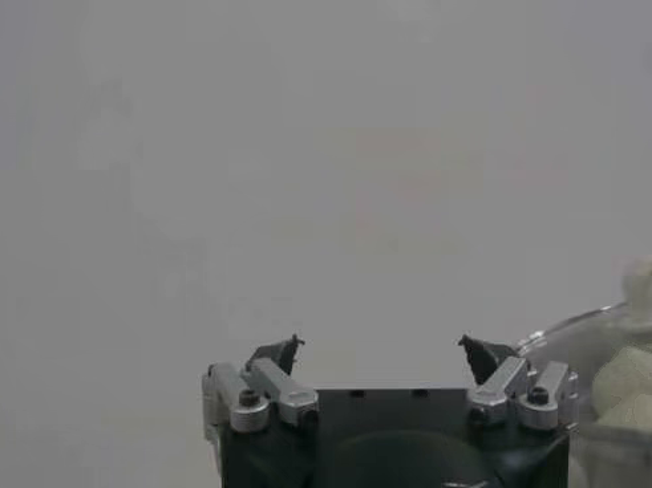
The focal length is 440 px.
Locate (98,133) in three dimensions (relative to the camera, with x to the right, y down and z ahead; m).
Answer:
(-0.279, -0.136, 0.558)

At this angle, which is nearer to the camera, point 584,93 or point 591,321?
point 591,321

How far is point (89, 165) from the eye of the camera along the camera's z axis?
21.90 inches

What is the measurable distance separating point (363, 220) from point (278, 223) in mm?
110

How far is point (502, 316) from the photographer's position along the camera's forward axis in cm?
57.5

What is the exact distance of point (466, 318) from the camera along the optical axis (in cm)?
57.2

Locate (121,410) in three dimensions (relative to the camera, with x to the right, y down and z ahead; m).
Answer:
(-0.250, 0.205, 0.552)

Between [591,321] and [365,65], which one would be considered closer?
[591,321]

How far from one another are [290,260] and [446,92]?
1.028ft

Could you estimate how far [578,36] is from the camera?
610mm

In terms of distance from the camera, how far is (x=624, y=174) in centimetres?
60.4

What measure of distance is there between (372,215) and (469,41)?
282mm

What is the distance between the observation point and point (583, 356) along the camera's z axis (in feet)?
1.237

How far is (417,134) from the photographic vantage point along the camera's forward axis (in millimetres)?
584

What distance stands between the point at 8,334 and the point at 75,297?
86mm

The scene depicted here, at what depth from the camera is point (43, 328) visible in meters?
0.550

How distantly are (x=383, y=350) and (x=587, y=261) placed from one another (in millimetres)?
317

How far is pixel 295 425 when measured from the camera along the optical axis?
0.152 metres

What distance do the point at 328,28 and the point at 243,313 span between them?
15.38 inches

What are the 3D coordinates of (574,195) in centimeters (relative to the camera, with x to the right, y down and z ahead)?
(35.4, -6.9, 59.5)
